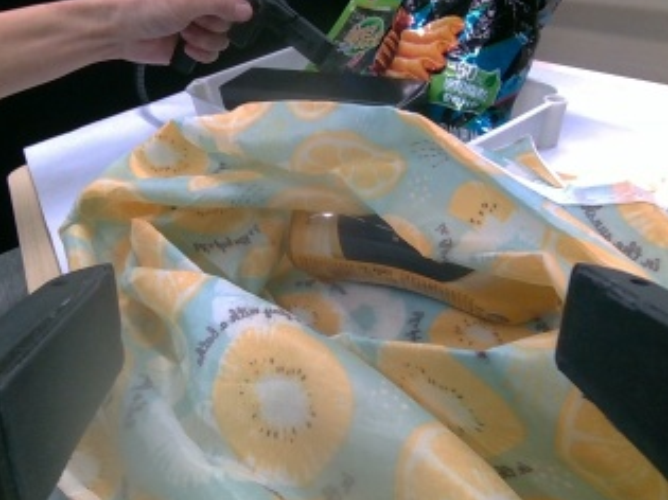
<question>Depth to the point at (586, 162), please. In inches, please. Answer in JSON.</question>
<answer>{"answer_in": 13.8}</answer>
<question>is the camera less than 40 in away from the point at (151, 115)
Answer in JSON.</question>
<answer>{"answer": true}</answer>
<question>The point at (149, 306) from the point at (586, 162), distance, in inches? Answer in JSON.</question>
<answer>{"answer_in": 12.8}</answer>
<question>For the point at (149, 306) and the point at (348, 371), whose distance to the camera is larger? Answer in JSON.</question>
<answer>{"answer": "point at (149, 306)"}</answer>
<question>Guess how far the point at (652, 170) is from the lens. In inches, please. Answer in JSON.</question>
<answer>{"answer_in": 13.1}</answer>
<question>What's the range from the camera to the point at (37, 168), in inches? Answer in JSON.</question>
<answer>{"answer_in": 18.8}</answer>
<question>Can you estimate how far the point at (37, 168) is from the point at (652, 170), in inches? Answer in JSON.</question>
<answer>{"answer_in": 22.1}</answer>
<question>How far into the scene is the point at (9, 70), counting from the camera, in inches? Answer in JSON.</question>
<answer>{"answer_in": 14.3}</answer>
